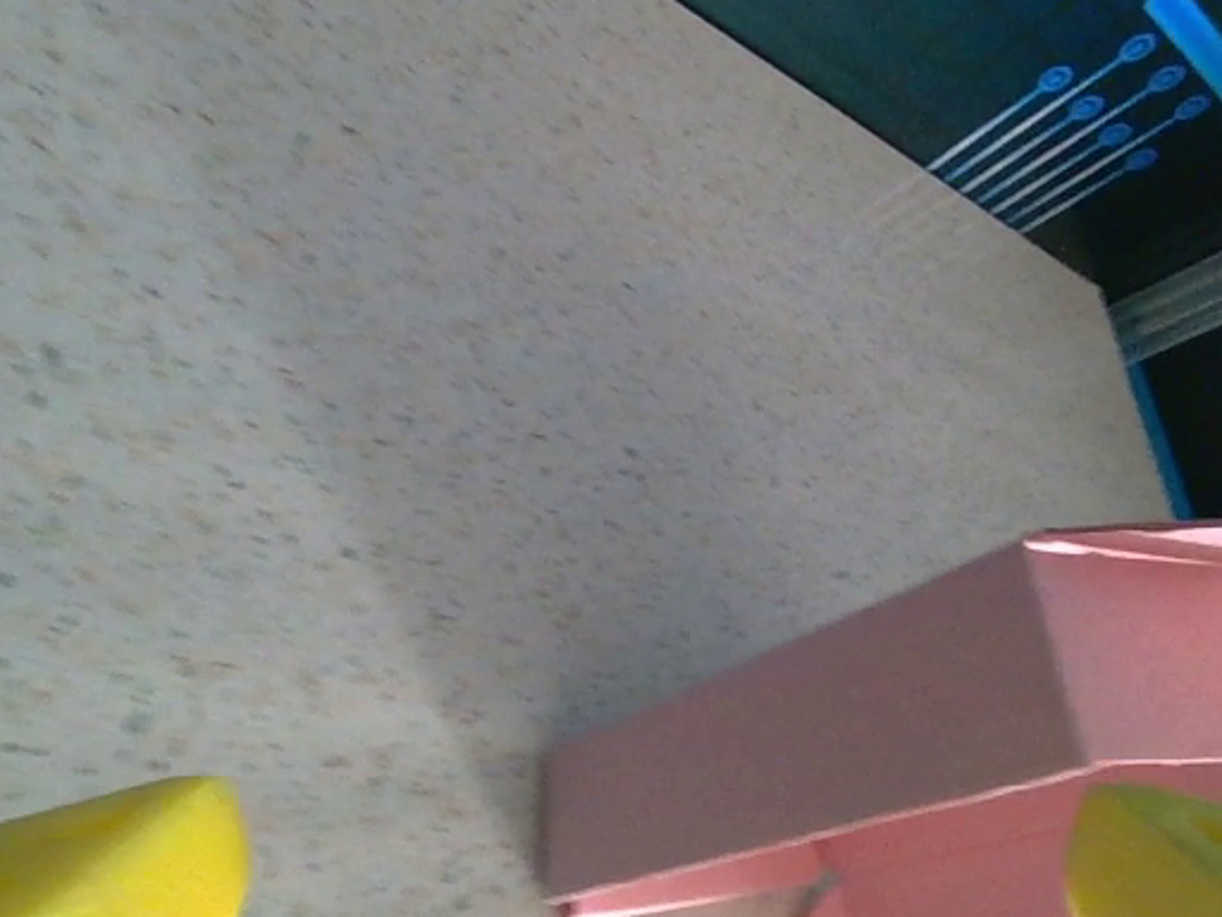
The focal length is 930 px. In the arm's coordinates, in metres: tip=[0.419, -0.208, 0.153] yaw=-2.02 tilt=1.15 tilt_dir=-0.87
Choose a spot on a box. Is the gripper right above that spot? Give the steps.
Box: pixel (879, 717)
Where the gripper would land: (193, 911)
Error right in the image: about 0.082 m
Error up in the image: about 0.033 m
Image right, in the arm's axes = (cos(yaw), sin(yaw)) = (cos(-2.02), sin(-2.02)) = (-0.434, -0.901)
Image up, in the arm's axes = (-sin(yaw), cos(yaw)) = (0.901, -0.434)
Move = error right * image right + error up * image up = 0.082 * (-0.434, -0.901) + 0.033 * (0.901, -0.434) = (-0.006, -0.088) m
Target = tip + move = (0.419, -0.208) + (-0.006, -0.088) = (0.413, -0.296) m
Length of the move = sqrt((-0.006)^2 + (-0.088)^2) = 0.088 m
Lined up (within 0.02 m)? 0.088 >= 0.02, so no
